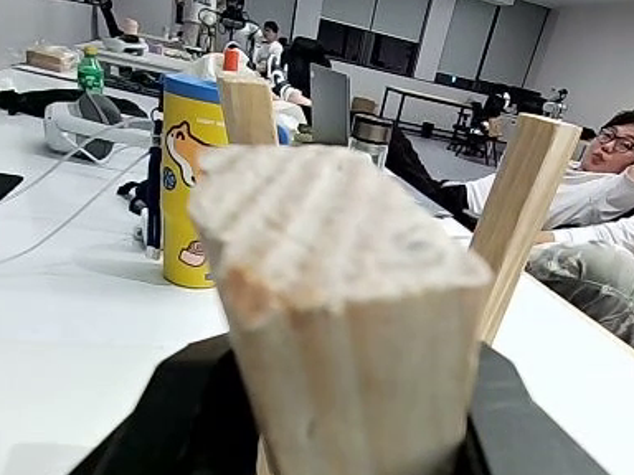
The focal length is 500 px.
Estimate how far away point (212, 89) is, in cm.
45.6
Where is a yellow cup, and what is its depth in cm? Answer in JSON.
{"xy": [195, 127], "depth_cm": 46.6}
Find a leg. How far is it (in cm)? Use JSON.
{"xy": [598, 279], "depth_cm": 96.1}
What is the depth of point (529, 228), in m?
0.19
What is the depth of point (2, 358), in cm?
37.8
